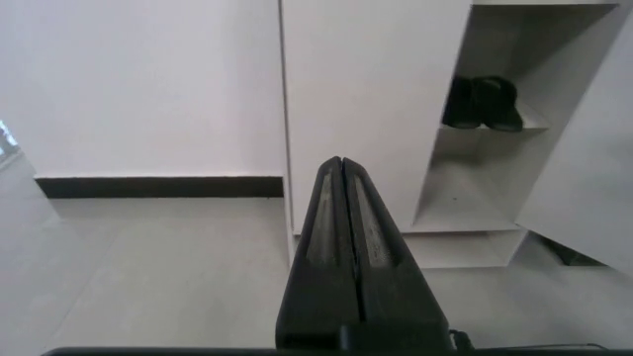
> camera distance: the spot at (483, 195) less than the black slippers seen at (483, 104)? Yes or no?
No
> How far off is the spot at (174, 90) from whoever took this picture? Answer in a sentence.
Along the camera's viewing axis, the spot at (174, 90) is 20.8 inches out.
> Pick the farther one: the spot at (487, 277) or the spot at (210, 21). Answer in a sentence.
In terms of distance to the camera, between the spot at (487, 277) and the spot at (210, 21) the larger belongs to the spot at (487, 277).
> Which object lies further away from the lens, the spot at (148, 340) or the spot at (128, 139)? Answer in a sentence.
Depth comparison of the spot at (148, 340) and the spot at (128, 139): the farther is the spot at (128, 139).
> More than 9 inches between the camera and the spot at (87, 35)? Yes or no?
Yes
